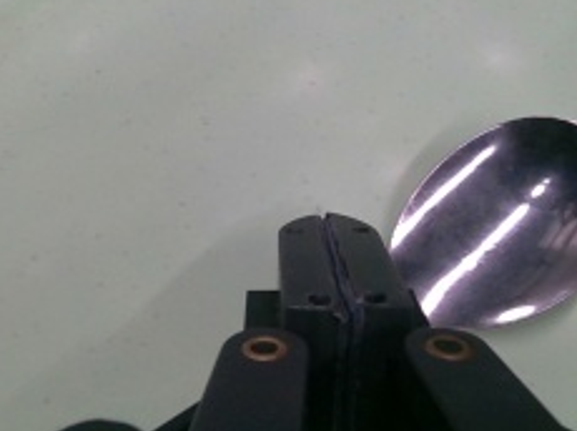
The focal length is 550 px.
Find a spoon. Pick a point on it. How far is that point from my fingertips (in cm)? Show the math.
Where the fingertips would meet: pixel (313, 266), depth ≈ 11.4 cm
Spoon: pixel (515, 216), depth ≈ 12.2 cm
Ahead = object depth - fingertip depth = 12.2 - 11.4 = 0.8 cm
Right of the fingertips ≈ 4.6 cm
Down from the fingertips ≈ -1.1 cm
Distance = √(ahead² + right² + down²) = √(0.8² + 4.6² + (-1.1)²) = 4.8 cm
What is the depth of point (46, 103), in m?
0.135
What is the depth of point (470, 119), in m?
0.136
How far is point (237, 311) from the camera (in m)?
0.114
